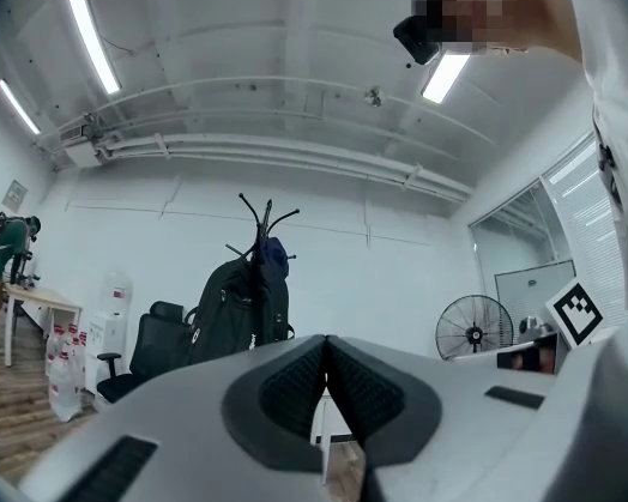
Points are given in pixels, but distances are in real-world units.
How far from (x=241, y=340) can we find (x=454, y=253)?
8.266 feet

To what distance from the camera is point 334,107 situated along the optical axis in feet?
6.438

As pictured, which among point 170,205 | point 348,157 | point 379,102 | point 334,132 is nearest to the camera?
point 379,102

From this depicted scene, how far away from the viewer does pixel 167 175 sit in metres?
1.965

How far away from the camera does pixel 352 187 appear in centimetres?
217.2

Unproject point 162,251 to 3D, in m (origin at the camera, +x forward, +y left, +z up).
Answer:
(1.616, 1.615, -0.005)

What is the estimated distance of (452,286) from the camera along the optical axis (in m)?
1.790

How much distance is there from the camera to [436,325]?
5.342ft

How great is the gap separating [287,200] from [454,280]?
2.216 m

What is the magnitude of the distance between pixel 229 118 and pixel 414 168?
2486 millimetres

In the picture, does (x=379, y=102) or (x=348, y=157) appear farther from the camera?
(x=348, y=157)

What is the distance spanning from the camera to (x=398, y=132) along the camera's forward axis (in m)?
2.034

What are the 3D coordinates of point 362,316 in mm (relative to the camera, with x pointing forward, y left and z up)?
(1622, -457, -628)

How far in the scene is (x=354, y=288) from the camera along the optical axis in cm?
171.6

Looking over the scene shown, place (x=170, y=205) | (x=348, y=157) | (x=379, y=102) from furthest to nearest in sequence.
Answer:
(x=170, y=205), (x=348, y=157), (x=379, y=102)

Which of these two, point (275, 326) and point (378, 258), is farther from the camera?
point (378, 258)

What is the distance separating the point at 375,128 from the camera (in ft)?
5.725

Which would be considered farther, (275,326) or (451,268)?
(451,268)

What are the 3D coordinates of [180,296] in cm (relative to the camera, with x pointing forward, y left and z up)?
(148.9, 127.7, -43.7)

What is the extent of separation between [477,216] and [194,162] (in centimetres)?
368.4

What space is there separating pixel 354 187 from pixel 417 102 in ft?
4.427

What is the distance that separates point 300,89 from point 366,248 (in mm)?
2063

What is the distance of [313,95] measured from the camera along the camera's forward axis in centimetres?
184.0
